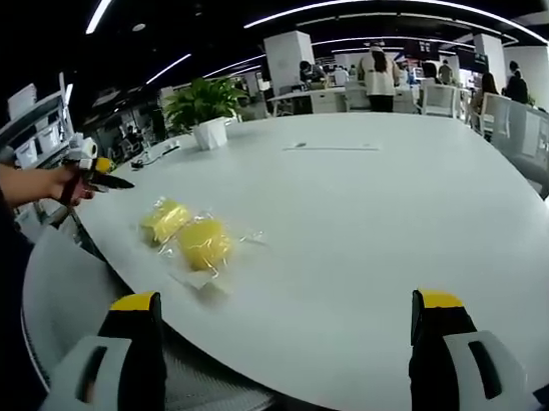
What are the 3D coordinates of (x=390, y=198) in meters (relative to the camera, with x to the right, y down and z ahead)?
(0.197, -0.012, 0.323)

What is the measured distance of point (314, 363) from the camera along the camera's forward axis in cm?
14.9

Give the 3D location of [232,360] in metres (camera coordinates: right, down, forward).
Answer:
(-0.044, 0.153, 0.164)

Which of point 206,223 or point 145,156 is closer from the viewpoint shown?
point 206,223

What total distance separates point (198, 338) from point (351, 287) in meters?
0.180

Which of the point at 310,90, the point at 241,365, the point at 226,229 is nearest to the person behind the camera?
the point at 241,365

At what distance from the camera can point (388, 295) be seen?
18.6 centimetres

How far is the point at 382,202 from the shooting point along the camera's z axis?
1.047 feet

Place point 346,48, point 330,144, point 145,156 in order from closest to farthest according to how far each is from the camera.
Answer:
point 330,144 < point 145,156 < point 346,48

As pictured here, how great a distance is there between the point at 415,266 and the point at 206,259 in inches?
10.52

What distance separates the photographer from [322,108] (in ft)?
9.688

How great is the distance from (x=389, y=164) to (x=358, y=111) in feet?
9.886

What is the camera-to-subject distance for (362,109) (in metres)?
2.828

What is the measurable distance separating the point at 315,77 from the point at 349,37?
277.1cm

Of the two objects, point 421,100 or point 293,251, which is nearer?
point 293,251

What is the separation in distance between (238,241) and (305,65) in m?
4.531

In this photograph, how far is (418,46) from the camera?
70.68 inches

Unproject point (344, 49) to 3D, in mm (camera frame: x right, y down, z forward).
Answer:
(2064, -4825, 4924)

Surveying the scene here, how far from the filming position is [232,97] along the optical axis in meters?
0.813

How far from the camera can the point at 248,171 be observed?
1.814 feet

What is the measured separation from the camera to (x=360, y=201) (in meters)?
0.336

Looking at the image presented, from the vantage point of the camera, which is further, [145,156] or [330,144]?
[145,156]

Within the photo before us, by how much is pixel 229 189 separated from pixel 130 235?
0.894 ft
